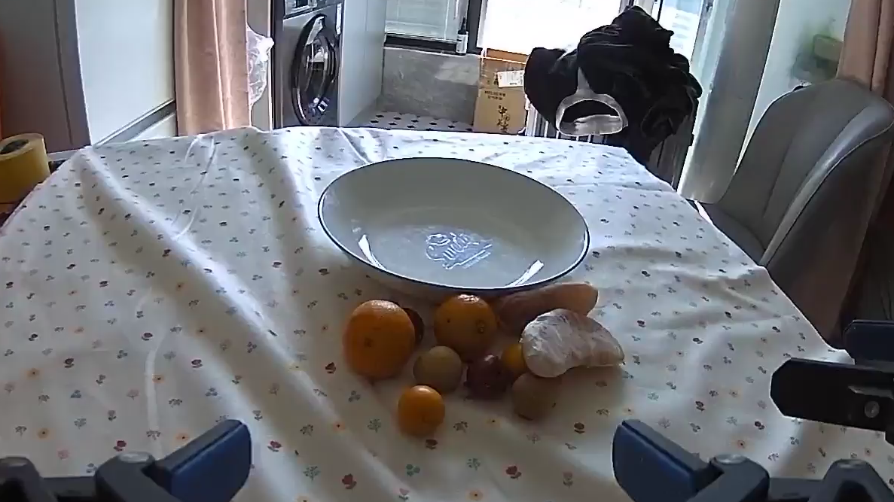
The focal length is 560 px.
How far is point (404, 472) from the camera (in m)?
0.27
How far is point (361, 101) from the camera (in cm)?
263.2
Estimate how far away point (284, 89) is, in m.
1.74
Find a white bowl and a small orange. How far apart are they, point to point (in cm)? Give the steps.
White bowl: pixel (434, 223), depth ≈ 47.0 cm
Small orange: pixel (380, 335), depth ≈ 31.0 cm
Gap across the image ≈ 8.7 cm
Depth gap = 47.0 - 31.0 = 16.0 cm
Distance = sqrt(gap across the image^2 + depth gap^2) = sqrt(8.7^2 + 16.0^2) = 18.2 cm
